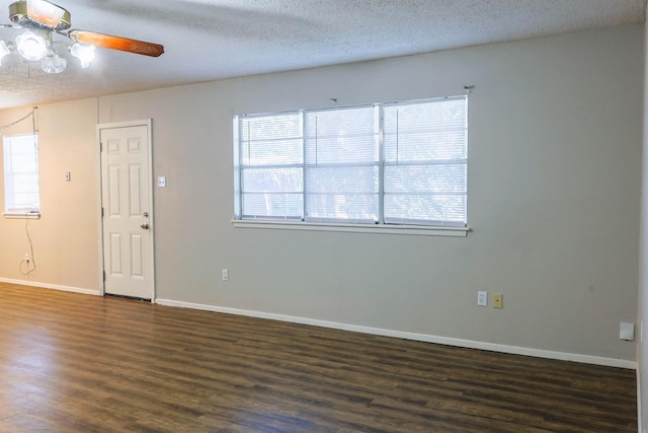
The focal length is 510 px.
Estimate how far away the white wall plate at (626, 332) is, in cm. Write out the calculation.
Edges: (626, 322), (626, 341)
Real span ≈ 12.7 cm
Apparent span = 341 - 322 = 19 px
Distance = focal length · real span / apparent span = 510 · 12.7 / 19 = 340.9 cm
